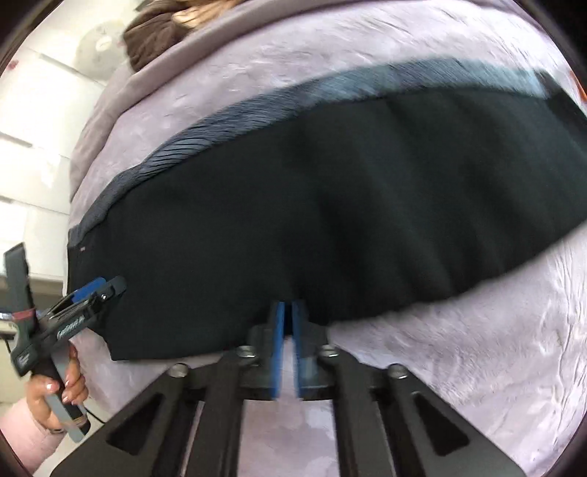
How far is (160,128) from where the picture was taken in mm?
236

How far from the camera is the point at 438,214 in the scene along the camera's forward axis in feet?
0.35

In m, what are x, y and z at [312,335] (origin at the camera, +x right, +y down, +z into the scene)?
(0.010, 0.035, 0.089)

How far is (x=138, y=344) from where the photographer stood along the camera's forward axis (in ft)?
0.56

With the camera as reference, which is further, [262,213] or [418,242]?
[262,213]

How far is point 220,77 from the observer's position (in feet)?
0.65

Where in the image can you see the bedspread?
(495, 348)

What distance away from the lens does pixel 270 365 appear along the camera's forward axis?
74mm

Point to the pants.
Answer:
[330, 191]

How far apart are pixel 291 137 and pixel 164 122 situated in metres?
0.22

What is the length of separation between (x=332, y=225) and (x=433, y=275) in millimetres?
63

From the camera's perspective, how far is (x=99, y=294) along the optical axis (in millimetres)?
166

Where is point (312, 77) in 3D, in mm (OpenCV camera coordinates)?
(20, -144, 148)

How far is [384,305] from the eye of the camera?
0.367 ft

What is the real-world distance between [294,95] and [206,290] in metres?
0.16

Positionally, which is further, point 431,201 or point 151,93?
point 151,93

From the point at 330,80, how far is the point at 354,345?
0.621ft

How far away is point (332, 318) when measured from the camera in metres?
0.12
